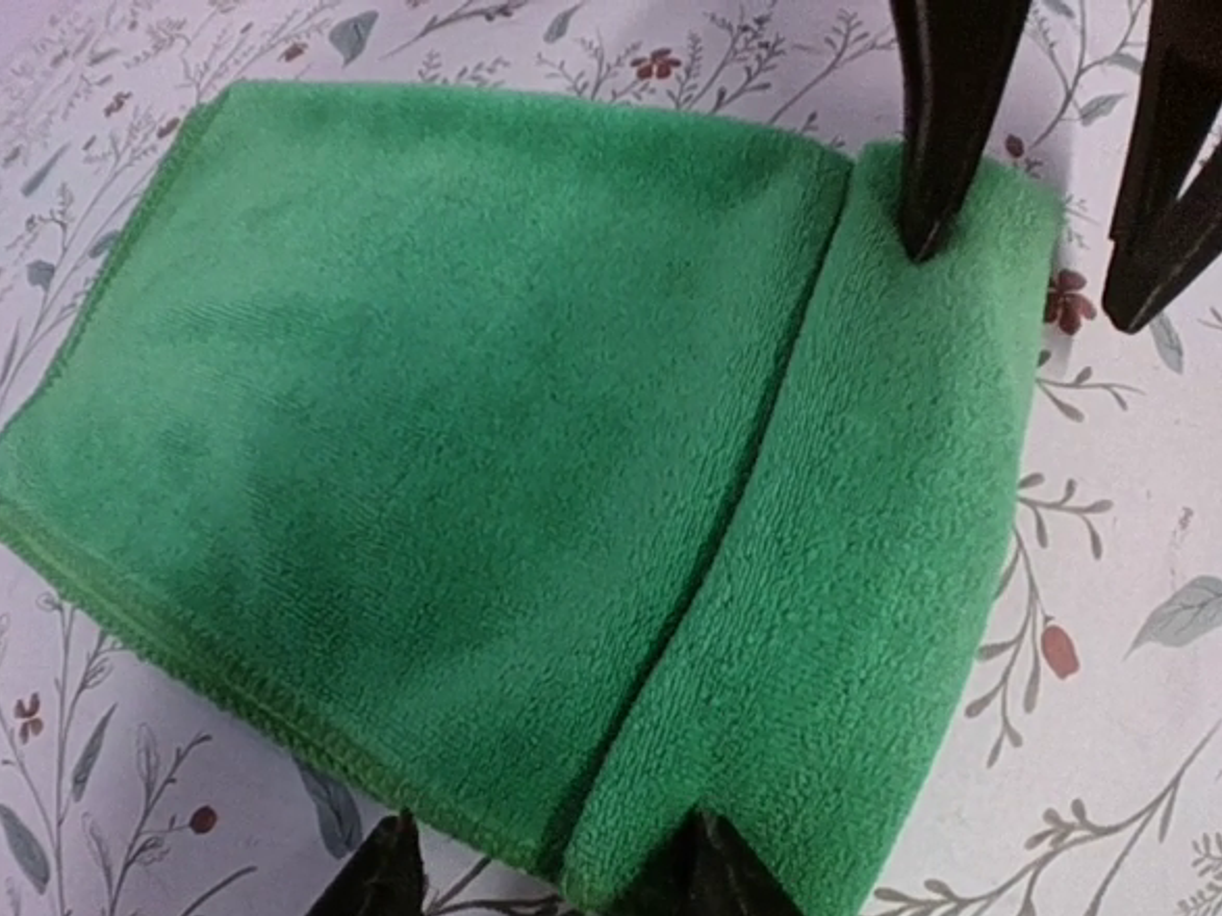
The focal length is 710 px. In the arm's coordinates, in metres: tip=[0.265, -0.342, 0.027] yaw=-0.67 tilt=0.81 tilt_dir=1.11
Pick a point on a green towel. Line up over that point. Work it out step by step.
Green towel: at (542, 452)
Where the gripper would land: (558, 845)
Offset right in the picture ≈ -0.005 m
Offset up in the picture ≈ 0.067 m
Picture right, in the arm's axes = (cos(yaw), sin(yaw)) = (cos(-0.67), sin(-0.67)) = (0.784, -0.621)
Picture up, in the arm's axes = (-sin(yaw), cos(yaw)) = (0.621, 0.784)
Move = offset right · picture right + offset up · picture up = -0.005 · (0.784, -0.621) + 0.067 · (0.621, 0.784) = (0.038, 0.056) m
Target = tip + move = (0.265, -0.342) + (0.038, 0.056) = (0.303, -0.286) m
Distance to move = √(0.038² + 0.056²) = 0.068 m
Lined up to begin with (within 0.02 m)? 0.068 ≥ 0.02, so no
